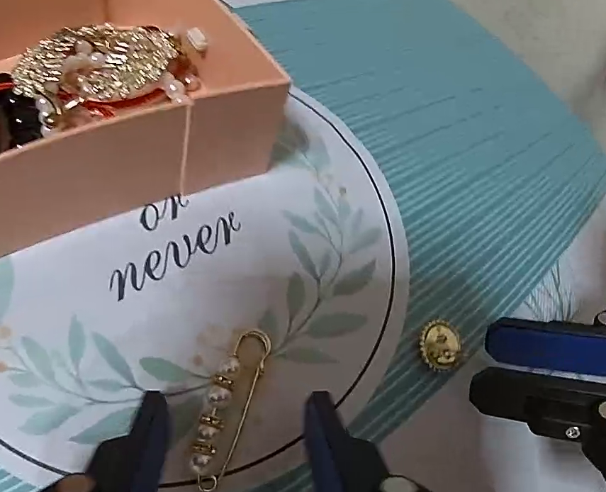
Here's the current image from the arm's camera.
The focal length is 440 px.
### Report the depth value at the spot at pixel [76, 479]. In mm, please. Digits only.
67

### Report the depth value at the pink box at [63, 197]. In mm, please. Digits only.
126

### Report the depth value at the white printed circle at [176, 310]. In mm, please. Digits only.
138

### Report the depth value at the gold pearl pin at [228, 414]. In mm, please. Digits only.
125

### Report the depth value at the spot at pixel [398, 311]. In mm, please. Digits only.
163

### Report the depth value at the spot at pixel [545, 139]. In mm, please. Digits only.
271

